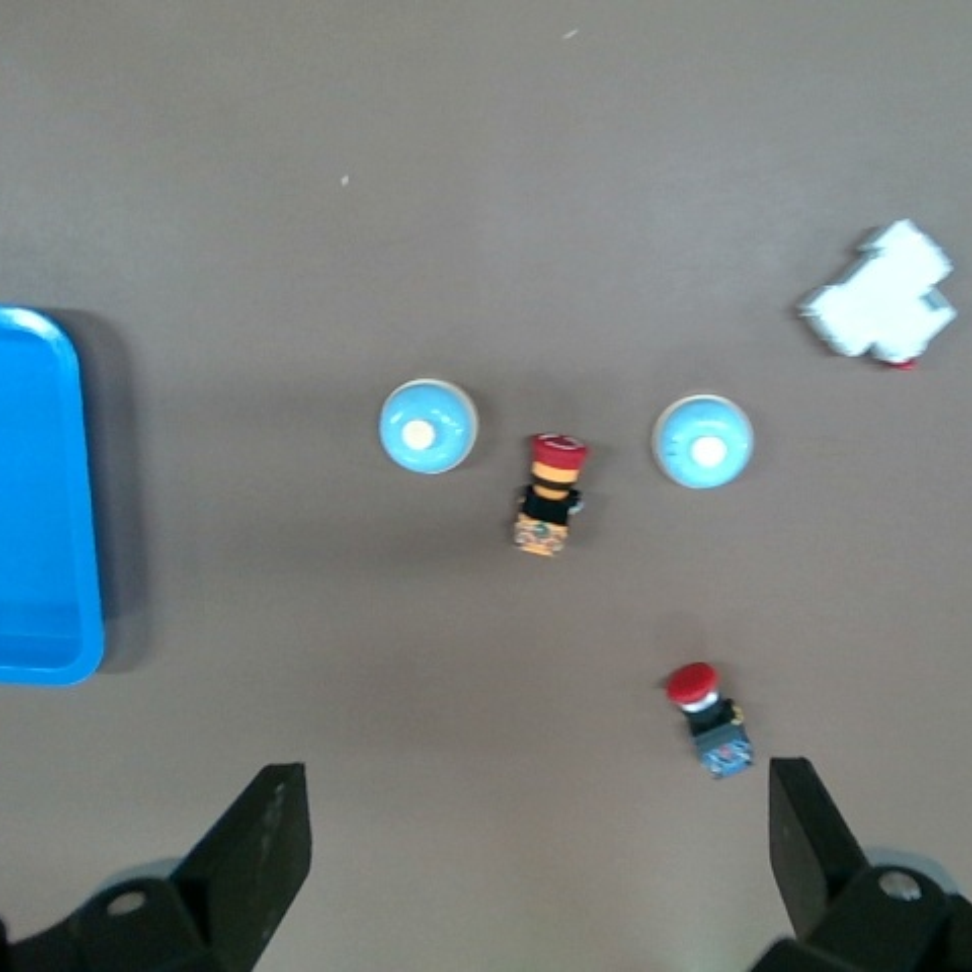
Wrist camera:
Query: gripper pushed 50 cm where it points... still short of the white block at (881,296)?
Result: no
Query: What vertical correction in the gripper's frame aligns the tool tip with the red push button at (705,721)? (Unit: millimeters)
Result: You'd move 151 mm down.
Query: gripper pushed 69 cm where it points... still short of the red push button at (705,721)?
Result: no
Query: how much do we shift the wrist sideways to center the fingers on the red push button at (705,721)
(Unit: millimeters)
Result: Should be 97 mm right.
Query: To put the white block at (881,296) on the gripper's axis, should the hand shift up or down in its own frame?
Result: Shift up.
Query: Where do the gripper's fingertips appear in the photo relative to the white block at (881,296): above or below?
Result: The gripper's fingertips appear below the white block at (881,296) in the photo.
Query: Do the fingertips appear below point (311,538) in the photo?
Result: Yes.
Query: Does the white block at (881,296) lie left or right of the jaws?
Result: Right, I think.
